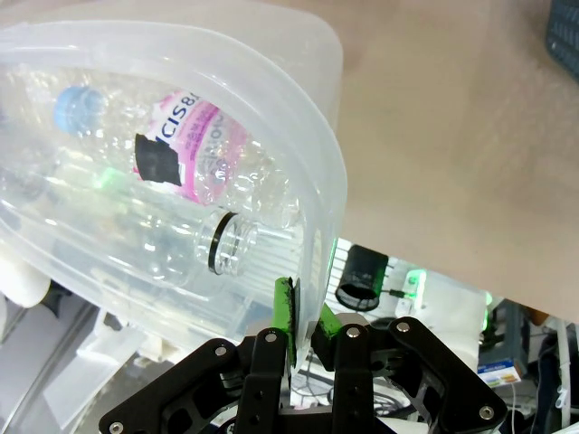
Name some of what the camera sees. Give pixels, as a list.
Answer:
- pink label (191, 150)

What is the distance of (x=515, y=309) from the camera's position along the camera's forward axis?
4.515 feet

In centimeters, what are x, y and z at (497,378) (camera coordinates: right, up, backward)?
(98.7, -75.6, -125.2)

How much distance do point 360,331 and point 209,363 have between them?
0.052 metres

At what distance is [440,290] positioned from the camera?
0.502 metres

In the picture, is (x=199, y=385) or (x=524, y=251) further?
(x=524, y=251)

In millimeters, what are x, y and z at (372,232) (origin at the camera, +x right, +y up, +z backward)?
(93, -12, -382)

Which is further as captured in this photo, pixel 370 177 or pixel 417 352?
pixel 370 177

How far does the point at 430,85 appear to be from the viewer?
0.827ft

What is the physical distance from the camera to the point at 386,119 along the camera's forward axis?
0.947ft

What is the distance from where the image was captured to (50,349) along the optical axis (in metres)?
2.098

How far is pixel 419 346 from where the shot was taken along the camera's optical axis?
0.097 metres

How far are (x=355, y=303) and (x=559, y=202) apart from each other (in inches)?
15.23

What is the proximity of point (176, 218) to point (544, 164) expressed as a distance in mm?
350

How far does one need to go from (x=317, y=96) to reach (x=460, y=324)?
416 mm

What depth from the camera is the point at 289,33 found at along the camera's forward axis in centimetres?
26.3

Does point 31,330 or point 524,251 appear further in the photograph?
point 31,330

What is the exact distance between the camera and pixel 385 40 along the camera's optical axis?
0.241 m
